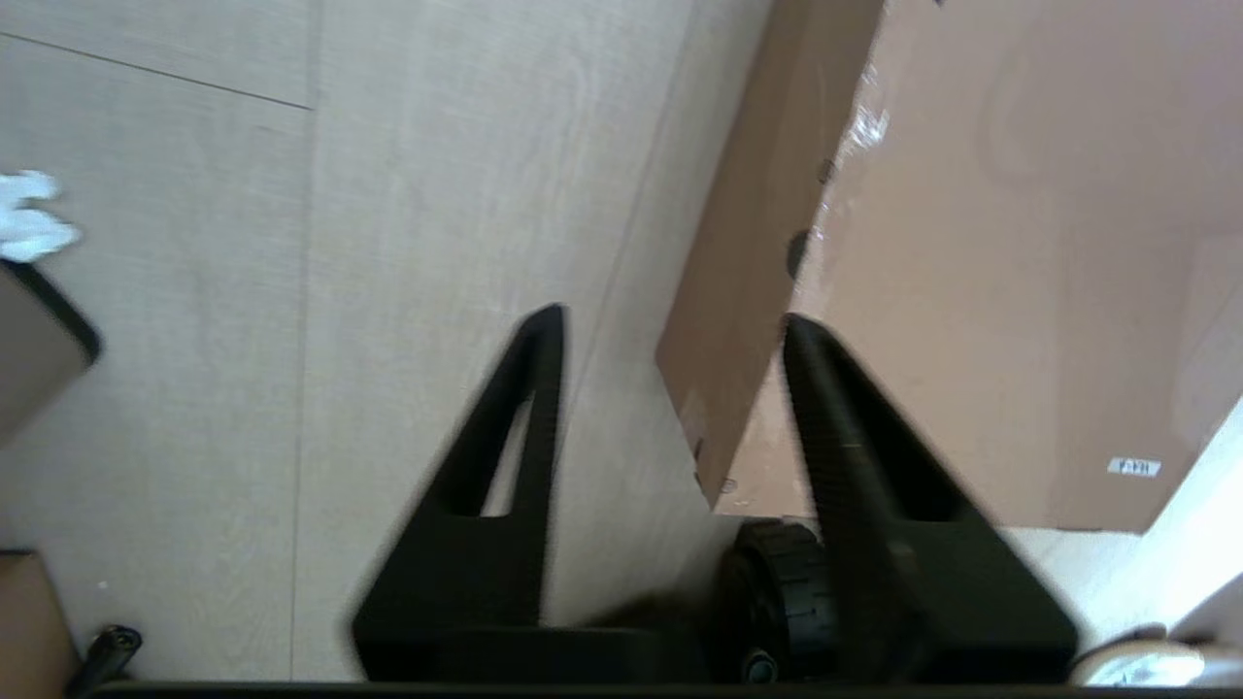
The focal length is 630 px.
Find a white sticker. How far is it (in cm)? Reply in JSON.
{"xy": [1132, 467], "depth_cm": 43.6}
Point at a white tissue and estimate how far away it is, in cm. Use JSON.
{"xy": [36, 234], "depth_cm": 37.7}
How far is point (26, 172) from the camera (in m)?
0.363
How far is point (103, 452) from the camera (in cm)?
45.2
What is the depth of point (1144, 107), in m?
0.321
